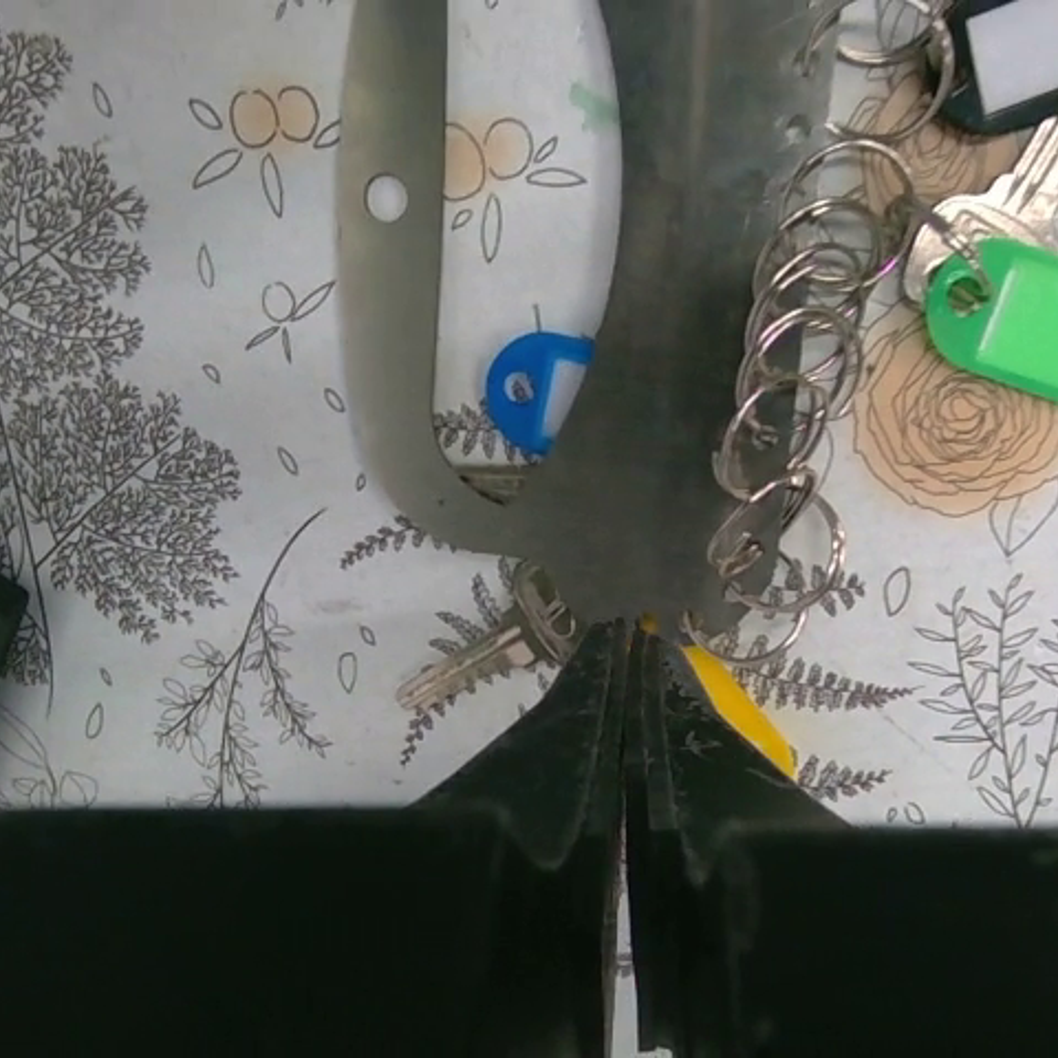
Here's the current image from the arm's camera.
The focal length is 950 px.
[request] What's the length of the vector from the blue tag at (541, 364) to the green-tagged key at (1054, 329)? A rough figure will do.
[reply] 9 centimeters.
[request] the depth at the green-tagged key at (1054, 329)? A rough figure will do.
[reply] 16 centimeters.
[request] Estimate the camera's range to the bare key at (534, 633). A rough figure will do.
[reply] 18 centimeters.
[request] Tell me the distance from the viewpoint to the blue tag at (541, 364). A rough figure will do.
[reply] 17 centimeters.
